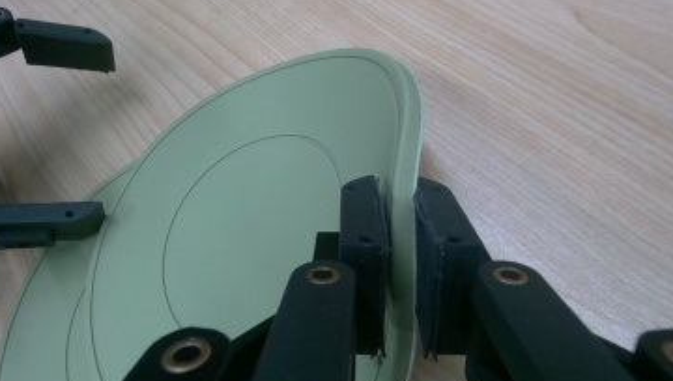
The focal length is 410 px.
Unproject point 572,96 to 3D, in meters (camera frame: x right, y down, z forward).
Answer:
(0.089, -0.036, 0.148)

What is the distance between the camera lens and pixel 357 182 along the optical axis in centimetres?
11.0

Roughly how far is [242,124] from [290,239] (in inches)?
2.58

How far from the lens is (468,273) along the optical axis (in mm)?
76

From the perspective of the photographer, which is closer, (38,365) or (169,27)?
(38,365)

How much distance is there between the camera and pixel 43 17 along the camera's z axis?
31.7cm

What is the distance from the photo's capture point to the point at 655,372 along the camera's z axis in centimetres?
5.1

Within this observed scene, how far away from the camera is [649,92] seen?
0.455 ft

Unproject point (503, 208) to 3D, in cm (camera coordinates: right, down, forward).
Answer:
(6.0, 0.6, 14.2)

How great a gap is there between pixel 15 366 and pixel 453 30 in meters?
0.232

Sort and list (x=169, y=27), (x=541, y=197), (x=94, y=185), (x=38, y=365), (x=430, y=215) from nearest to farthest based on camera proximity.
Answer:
(x=430, y=215), (x=541, y=197), (x=38, y=365), (x=94, y=185), (x=169, y=27)

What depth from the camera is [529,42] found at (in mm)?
163

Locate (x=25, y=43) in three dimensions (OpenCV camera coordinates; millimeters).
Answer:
(-153, -73, 206)

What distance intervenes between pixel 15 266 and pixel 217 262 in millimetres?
131

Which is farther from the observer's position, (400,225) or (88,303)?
(88,303)

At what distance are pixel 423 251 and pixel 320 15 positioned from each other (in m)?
0.166

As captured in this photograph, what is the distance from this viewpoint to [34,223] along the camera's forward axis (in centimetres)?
16.4

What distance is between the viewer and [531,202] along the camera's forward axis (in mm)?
139

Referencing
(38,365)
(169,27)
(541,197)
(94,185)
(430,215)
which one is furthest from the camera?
(169,27)

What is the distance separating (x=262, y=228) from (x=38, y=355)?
0.357 feet

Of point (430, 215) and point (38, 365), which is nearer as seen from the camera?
point (430, 215)

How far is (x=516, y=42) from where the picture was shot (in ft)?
0.541

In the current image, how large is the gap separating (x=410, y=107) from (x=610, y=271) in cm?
8.2
